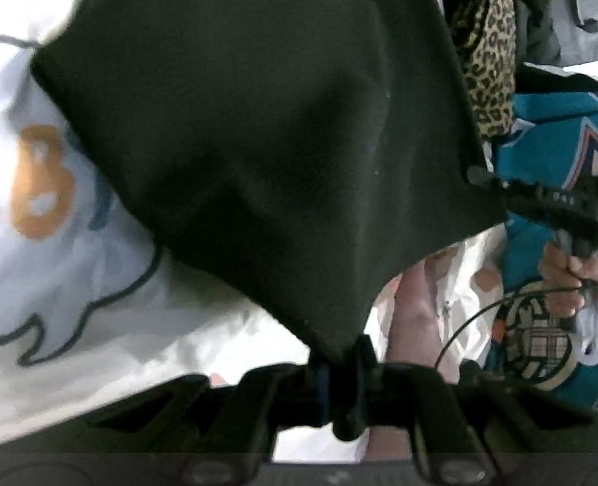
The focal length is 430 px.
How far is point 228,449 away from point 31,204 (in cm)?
12.9

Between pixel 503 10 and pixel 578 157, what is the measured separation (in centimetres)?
23.9

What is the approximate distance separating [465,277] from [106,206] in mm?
460

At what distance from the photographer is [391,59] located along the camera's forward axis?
315 millimetres

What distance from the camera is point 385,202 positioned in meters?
0.301

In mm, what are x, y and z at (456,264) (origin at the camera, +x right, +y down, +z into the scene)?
(184, 25, 473)

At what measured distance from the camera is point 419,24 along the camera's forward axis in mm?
324

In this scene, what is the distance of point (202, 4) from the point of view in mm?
175

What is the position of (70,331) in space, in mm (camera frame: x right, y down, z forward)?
(-94, 36, 152)

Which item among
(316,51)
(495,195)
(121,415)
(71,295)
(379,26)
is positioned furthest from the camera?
(495,195)

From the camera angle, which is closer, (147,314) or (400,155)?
(147,314)

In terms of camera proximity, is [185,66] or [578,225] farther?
[578,225]

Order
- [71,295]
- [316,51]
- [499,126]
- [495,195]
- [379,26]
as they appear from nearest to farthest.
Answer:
[71,295], [316,51], [379,26], [495,195], [499,126]

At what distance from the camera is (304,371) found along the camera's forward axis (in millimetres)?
103

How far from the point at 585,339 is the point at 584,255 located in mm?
88

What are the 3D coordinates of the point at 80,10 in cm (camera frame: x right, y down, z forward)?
(-9.4, -9.6, 14.0)

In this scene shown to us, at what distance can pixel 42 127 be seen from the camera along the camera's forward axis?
0.462 feet

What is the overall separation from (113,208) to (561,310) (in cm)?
39.9

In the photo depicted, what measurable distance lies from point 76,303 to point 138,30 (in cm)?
11.4

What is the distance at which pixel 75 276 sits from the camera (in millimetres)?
155

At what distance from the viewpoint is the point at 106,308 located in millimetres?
166

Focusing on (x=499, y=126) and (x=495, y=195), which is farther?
(x=499, y=126)

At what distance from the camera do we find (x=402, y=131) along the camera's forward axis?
32.2 cm
